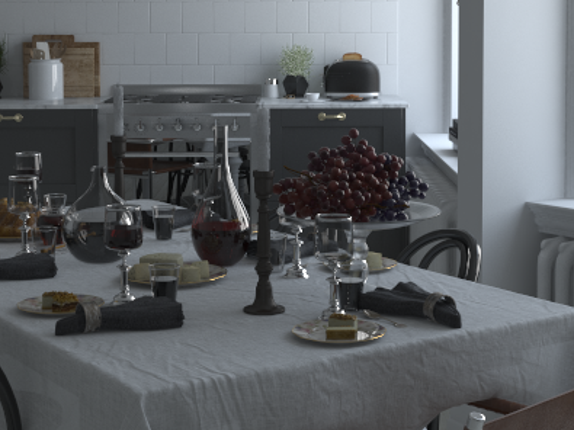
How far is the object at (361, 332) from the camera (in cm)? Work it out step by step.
Endpoints: (291, 332), (384, 334)
Real size: about 18.1 cm
Apparent size = sqrt((384 - 291)^2 + (334 - 332)^2) = 93 px
Focal length: about 1290 px
Distance = focal length * real size / apparent size = 1290 * 18.1 / 93 = 251.1 cm
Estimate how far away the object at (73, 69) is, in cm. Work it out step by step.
Endpoints: (23, 66), (99, 66)
Real size: about 40.4 cm
Apparent size = 99 - 23 = 76 px
Distance = focal length * real size / apparent size = 1290 * 40.4 / 76 = 685.7 cm
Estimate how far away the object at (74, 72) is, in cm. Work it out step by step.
Endpoints: (22, 69), (99, 69)
Real size: about 40.3 cm
Apparent size = 99 - 22 = 77 px
Distance = focal length * real size / apparent size = 1290 * 40.3 / 77 = 675.2 cm
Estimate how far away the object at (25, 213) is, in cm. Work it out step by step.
Endpoints: (22, 174), (25, 254)
Real size: about 20.3 cm
Apparent size = sqrt((25 - 22)^2 + (254 - 174)^2) = 80 px
Distance = focal length * real size / apparent size = 1290 * 20.3 / 80 = 327.3 cm
